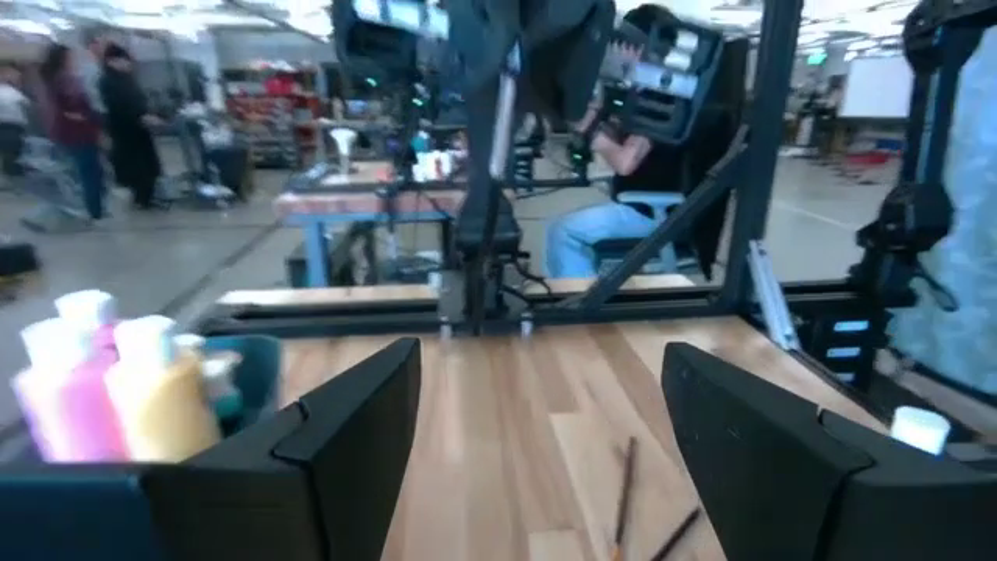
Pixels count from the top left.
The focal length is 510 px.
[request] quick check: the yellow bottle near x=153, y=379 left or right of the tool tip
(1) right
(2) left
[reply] (2)
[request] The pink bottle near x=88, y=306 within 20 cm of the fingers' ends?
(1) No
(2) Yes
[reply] (1)
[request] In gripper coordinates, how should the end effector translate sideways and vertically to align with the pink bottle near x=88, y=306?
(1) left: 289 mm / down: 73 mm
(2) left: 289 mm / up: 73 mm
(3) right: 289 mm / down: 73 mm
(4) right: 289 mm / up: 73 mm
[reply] (1)
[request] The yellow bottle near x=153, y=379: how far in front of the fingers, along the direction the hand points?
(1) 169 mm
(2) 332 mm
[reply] (1)
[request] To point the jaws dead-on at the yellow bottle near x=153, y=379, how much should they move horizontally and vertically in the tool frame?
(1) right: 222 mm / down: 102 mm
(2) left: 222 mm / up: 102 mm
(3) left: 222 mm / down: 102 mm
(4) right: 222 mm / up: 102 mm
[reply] (3)
